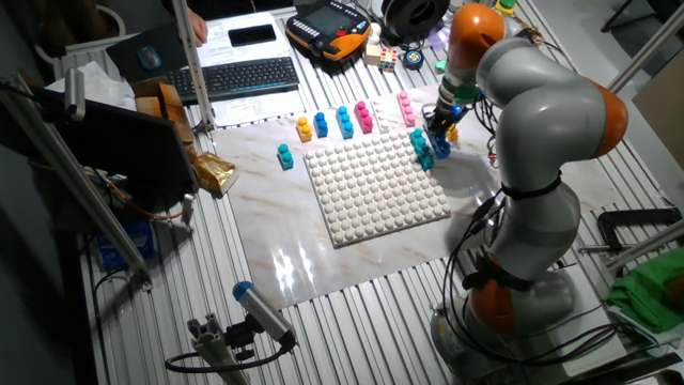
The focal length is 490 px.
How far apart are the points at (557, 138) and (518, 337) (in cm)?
42.2
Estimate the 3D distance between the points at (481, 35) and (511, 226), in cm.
44.4
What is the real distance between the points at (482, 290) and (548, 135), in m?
0.34
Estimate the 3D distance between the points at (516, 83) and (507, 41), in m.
0.11
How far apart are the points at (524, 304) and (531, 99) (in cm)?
39.6
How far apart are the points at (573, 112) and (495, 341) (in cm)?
49.0
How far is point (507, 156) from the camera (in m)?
0.84
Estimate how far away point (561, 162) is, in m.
0.82
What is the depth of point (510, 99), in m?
0.95
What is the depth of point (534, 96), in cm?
81.4
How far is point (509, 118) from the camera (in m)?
0.82
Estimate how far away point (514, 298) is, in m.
0.94
